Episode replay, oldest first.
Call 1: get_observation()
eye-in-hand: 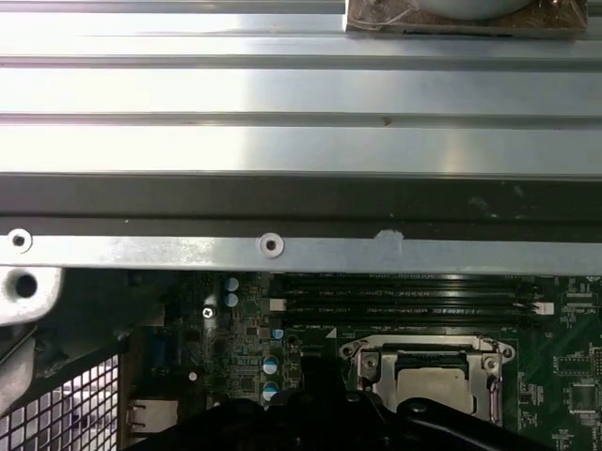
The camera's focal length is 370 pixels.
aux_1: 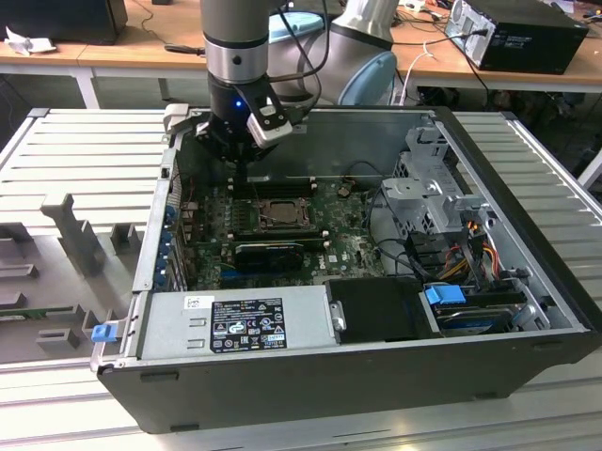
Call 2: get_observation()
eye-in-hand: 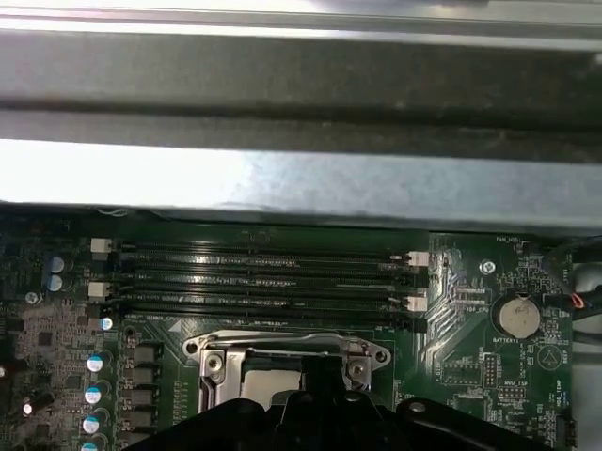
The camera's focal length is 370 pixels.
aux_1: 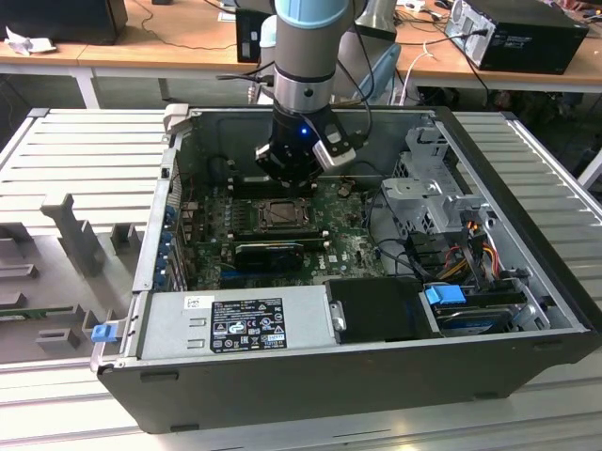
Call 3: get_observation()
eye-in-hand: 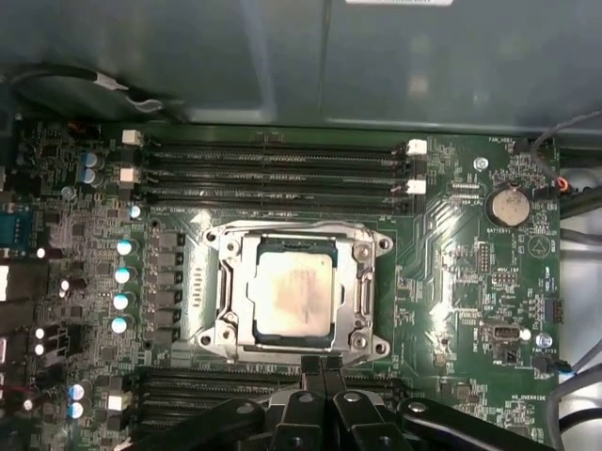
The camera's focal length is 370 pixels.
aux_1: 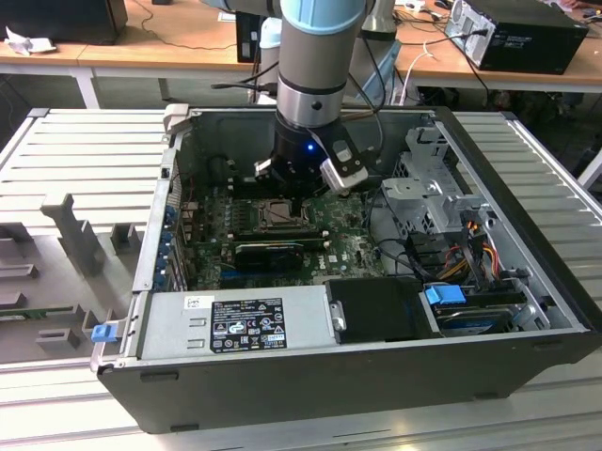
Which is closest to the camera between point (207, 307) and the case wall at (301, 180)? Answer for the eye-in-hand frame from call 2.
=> the case wall at (301, 180)
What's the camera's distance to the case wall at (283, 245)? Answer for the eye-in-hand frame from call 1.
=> approximately 0.072 meters
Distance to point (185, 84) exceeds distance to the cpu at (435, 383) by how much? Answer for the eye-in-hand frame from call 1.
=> approximately 0.043 meters
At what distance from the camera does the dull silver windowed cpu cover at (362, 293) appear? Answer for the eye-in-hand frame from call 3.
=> approximately 0.195 meters
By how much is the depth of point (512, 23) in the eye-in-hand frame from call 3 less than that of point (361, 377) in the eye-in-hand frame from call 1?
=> 0.102 meters
